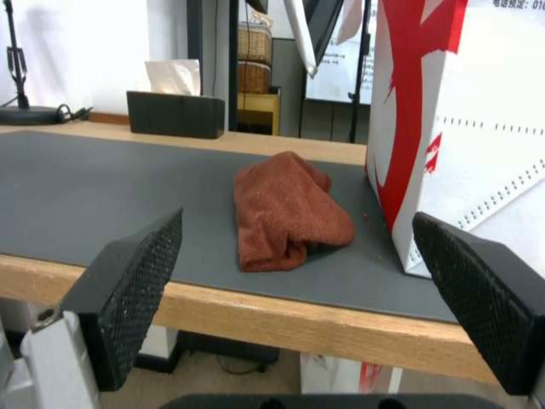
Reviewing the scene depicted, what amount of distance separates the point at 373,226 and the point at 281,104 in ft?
7.791

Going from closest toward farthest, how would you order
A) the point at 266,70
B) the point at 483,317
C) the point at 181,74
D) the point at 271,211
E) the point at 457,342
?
1. the point at 483,317
2. the point at 457,342
3. the point at 271,211
4. the point at 181,74
5. the point at 266,70

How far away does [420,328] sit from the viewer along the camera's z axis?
0.608ft

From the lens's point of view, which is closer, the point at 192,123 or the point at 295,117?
the point at 192,123

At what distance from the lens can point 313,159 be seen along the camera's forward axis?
59.6 centimetres

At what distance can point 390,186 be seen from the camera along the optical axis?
286 millimetres

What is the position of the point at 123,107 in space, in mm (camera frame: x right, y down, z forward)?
(-467, -228, 865)

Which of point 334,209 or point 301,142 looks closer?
point 334,209

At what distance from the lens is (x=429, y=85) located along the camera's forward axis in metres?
0.214

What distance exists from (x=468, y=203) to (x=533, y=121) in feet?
0.187

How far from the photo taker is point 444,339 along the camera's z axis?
17.9 centimetres

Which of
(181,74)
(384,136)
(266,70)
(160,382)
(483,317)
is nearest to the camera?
(483,317)

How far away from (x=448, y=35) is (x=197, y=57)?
0.925 m

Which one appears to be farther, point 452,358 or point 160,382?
point 160,382

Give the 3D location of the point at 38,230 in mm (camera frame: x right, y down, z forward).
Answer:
(-224, 20, 263)

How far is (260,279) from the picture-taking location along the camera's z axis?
0.710ft

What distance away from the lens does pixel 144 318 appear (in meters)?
0.090

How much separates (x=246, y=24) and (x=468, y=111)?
211.0cm

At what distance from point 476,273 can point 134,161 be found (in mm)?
512

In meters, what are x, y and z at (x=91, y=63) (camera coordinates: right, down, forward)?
(-0.558, -0.325, 0.847)

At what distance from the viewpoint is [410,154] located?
24.2cm

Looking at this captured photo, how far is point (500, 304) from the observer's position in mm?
76
